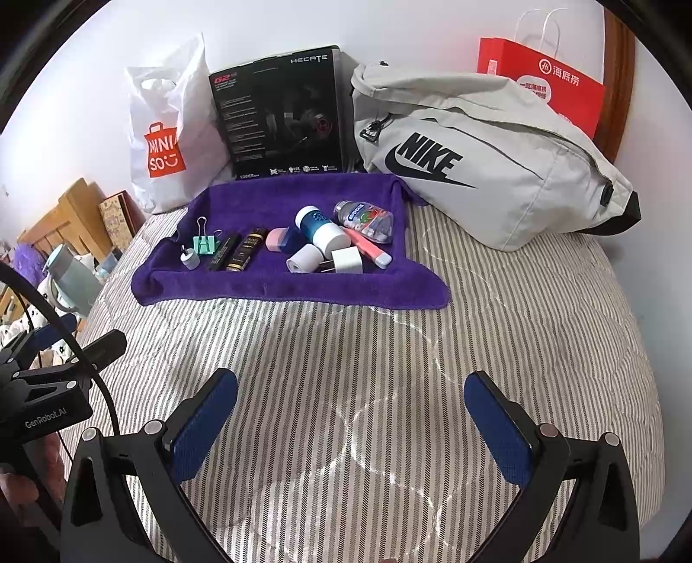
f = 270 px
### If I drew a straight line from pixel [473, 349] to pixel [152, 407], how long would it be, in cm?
About 34.3 cm, straight-line.

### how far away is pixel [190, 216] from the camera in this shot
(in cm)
Its depth is about 35.2 cm.

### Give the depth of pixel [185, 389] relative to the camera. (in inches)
It's 8.9 in away.

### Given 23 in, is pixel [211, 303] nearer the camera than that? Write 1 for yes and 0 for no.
1

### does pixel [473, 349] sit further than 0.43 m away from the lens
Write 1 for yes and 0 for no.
0

